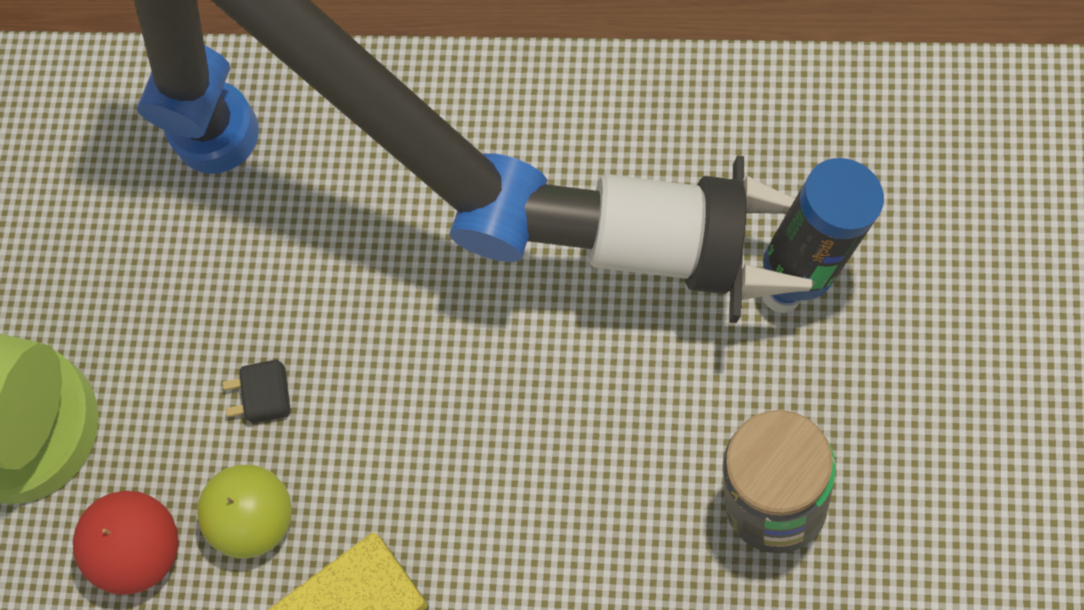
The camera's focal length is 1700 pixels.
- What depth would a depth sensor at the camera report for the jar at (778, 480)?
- The camera is 1.13 m from the jar at (778, 480).
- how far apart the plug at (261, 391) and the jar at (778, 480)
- roughly 0.42 m
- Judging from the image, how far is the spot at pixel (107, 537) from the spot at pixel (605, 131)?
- Around 0.50 m.
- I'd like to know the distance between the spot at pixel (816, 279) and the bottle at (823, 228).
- Somewhere around 0.07 m.
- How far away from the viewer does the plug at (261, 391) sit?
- Its depth is about 1.32 m.
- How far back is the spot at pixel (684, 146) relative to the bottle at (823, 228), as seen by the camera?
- 0.21 m more distance.
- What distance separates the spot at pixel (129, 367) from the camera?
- Around 1.36 m.
